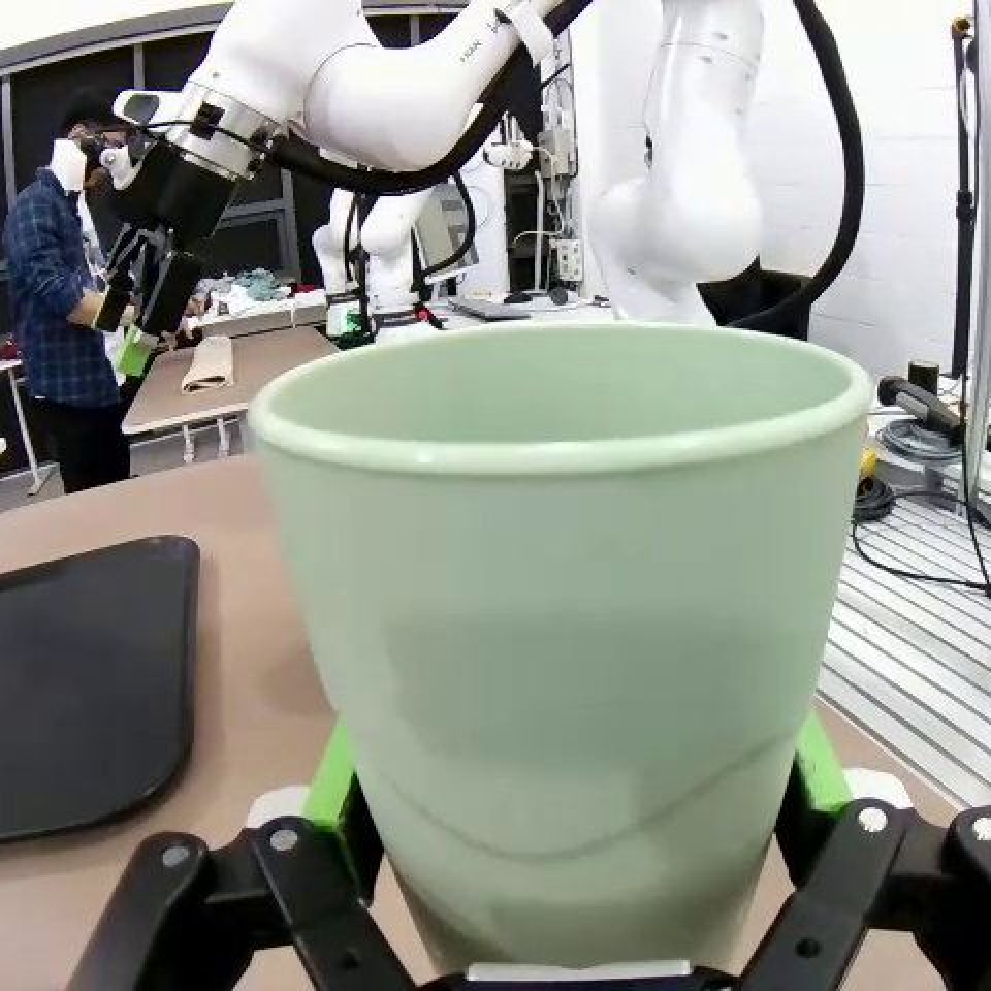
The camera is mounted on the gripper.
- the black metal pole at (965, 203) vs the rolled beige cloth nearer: the black metal pole
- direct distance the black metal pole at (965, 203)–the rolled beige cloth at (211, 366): 191 cm
